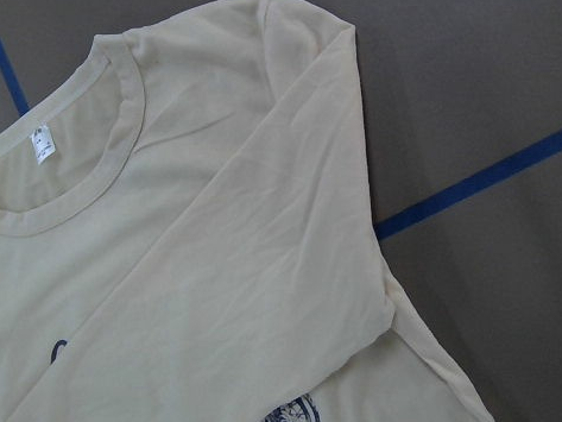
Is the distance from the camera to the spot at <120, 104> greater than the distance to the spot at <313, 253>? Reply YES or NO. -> YES
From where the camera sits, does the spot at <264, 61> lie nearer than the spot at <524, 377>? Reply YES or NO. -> NO
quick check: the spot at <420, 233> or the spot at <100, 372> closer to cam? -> spot at <420, 233>
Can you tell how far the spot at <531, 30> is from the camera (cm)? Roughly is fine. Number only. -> 29
